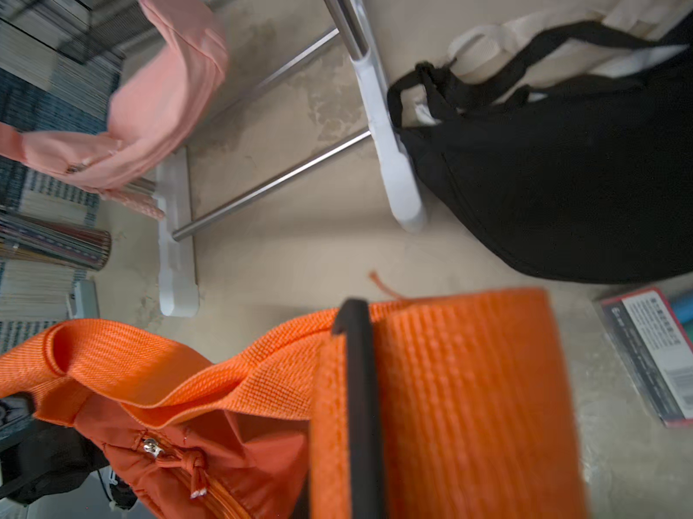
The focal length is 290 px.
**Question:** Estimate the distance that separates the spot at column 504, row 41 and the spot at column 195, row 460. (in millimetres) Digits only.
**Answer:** 491

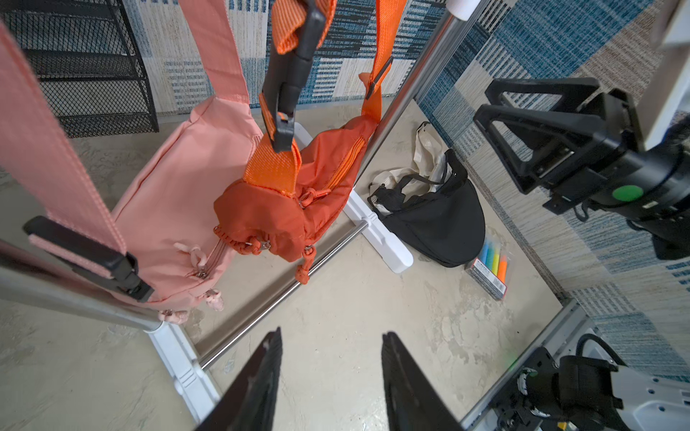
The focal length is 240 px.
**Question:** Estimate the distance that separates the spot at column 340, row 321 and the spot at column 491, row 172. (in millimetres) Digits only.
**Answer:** 651

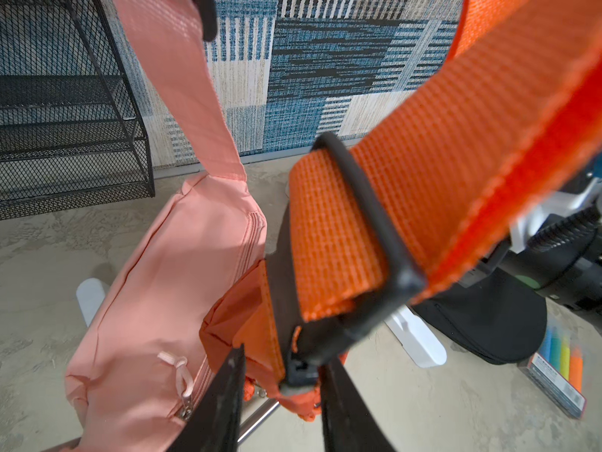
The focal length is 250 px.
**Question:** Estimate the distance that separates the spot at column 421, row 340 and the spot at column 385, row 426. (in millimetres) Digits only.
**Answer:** 128

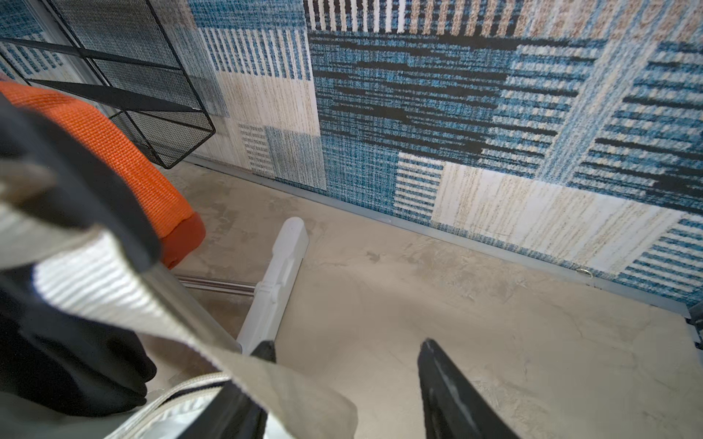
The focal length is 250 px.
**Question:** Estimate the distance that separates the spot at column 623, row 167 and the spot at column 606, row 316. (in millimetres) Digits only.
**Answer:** 169

